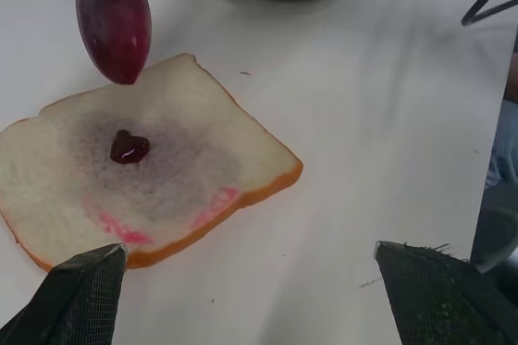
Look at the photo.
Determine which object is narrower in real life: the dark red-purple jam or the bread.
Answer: The dark red-purple jam.
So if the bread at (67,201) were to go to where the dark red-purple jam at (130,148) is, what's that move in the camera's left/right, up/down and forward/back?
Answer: 0.9 inches to the right; 1.0 inches up; 0.7 inches forward.
